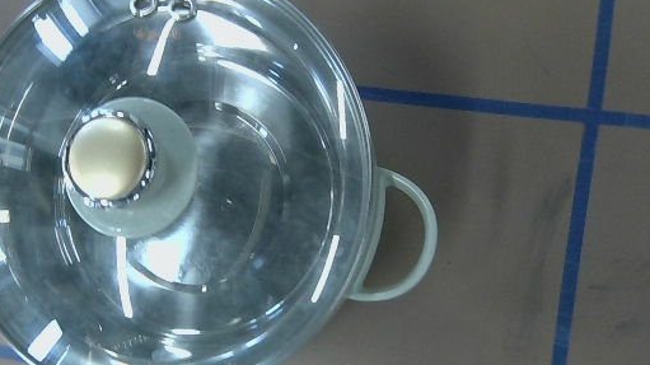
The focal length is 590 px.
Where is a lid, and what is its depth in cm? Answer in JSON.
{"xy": [160, 171], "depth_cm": 26.6}
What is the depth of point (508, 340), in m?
0.413
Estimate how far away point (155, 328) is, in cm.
37.4
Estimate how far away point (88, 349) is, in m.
0.335
